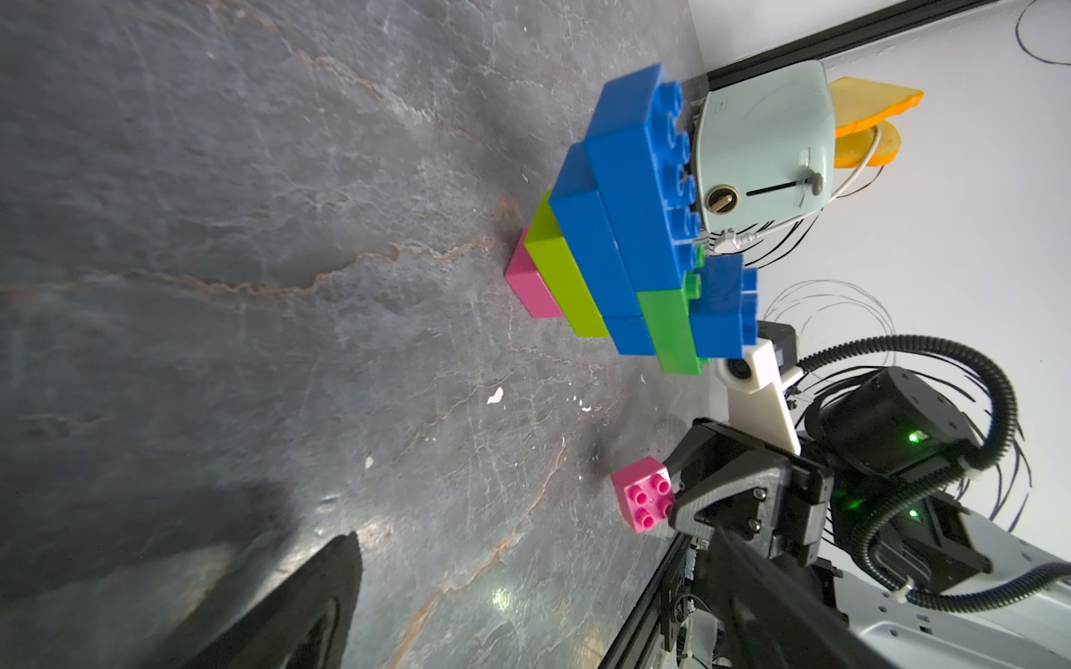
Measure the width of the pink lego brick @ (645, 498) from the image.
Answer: Approx. 3.6 centimetres.
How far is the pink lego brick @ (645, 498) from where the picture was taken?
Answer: Approx. 23.5 centimetres.
